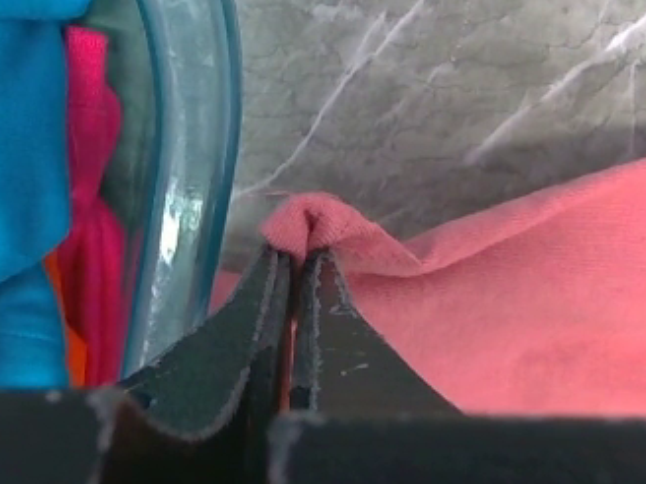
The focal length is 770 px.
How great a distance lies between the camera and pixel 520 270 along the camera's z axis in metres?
0.230

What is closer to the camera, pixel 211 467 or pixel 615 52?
pixel 211 467

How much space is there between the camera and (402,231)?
0.232m

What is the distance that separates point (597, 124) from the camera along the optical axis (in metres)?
0.224

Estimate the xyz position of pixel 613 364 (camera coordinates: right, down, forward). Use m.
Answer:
(0.092, 0.039, 0.247)

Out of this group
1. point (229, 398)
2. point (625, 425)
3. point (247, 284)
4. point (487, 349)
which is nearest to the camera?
point (625, 425)

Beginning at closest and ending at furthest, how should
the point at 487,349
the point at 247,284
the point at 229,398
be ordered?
1. the point at 229,398
2. the point at 247,284
3. the point at 487,349

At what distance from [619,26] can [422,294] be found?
96 mm

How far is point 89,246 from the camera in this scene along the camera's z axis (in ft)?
0.672

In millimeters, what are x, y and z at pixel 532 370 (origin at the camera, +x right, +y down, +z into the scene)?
(65, 40, 243)

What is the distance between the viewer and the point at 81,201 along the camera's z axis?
0.197 meters

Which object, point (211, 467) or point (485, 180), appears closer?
point (211, 467)

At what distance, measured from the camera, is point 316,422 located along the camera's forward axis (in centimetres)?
3.4

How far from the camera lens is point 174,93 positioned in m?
0.134

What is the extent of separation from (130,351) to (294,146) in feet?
0.290

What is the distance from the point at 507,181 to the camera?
22.9 cm

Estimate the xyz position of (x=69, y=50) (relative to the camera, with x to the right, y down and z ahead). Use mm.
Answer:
(-62, -47, 186)

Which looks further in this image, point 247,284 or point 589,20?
point 589,20

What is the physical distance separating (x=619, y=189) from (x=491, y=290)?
0.155ft

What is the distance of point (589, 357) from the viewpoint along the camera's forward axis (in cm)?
24.5

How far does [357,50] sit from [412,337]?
0.086m
